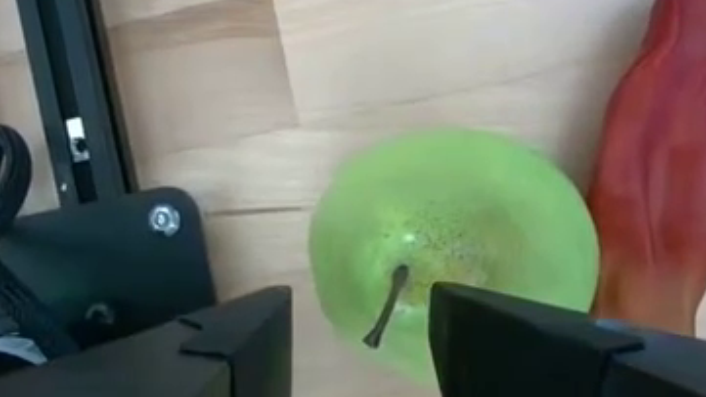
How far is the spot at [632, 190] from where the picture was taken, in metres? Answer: 0.182 metres
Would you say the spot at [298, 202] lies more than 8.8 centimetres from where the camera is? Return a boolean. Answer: True
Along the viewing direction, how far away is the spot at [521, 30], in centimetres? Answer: 20.7 centimetres
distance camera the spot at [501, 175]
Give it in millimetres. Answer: 167 millimetres
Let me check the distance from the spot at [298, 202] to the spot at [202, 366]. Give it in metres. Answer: 0.147 metres
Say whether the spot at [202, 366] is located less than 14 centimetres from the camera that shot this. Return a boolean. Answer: True
